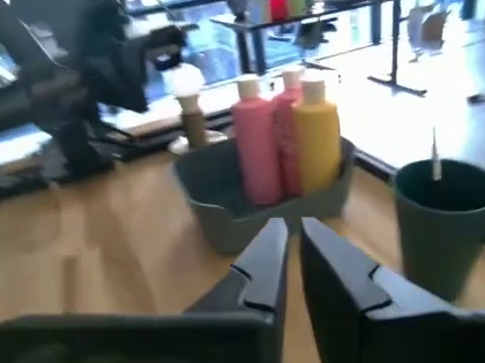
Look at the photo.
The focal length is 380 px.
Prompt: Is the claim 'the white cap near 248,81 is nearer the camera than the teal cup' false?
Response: yes

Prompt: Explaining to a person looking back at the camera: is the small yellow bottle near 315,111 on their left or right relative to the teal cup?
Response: right

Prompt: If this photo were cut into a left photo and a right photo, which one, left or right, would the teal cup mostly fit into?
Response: right

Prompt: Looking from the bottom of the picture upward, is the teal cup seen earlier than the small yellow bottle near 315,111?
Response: yes

